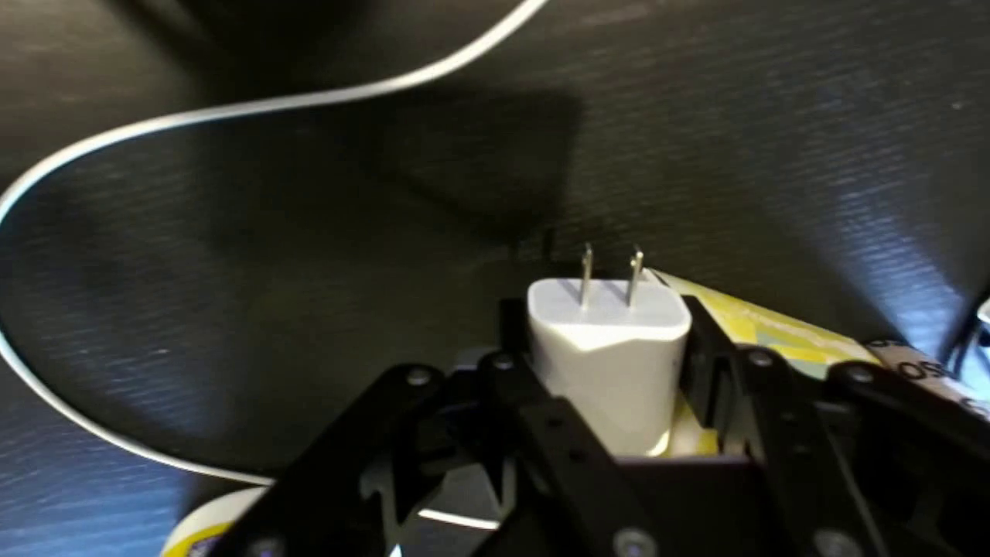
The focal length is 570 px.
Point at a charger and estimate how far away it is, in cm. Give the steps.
Pixel: (609, 326)
Endpoints: (558, 278), (672, 409)
Apparent span = √((672 − 558)² + (409 − 278)²) = 174 px
True span ≈ 4.9 cm
Depth = focal length × true span ÷ apparent span = 570 × 4.9 ÷ 174 = 16.1 cm
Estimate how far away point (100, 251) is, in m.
0.188
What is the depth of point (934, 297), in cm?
24.5
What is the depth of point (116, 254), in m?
0.189
